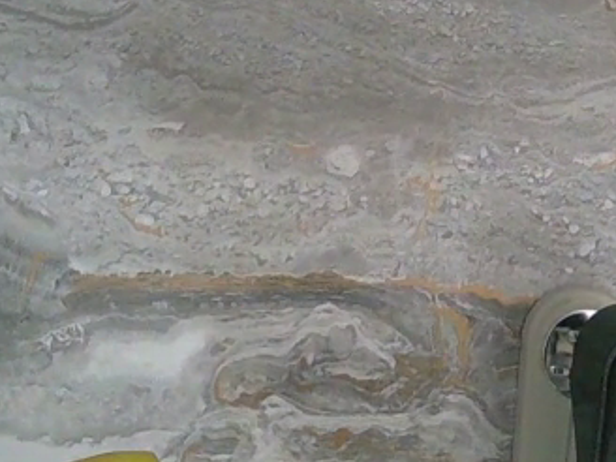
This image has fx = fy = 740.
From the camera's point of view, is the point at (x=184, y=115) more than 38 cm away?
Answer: No
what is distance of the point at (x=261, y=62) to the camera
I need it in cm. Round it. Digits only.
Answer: 23
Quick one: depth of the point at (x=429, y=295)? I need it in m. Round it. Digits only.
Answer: 0.23
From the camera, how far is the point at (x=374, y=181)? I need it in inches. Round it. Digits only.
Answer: 9
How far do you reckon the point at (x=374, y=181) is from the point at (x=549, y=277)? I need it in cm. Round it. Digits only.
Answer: 6
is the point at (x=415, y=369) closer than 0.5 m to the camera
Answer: Yes
